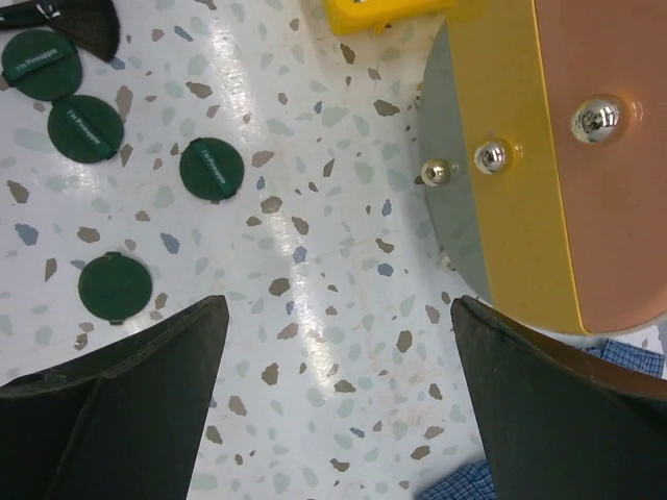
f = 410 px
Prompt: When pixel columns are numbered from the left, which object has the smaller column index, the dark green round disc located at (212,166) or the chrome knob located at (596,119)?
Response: the dark green round disc

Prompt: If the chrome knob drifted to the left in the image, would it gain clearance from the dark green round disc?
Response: no

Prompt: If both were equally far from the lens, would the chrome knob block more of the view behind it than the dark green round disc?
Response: no

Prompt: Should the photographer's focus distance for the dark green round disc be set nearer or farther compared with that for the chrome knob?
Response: farther

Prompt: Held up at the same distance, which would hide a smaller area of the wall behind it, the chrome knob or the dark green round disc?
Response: the chrome knob

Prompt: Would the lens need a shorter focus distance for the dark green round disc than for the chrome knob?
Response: no

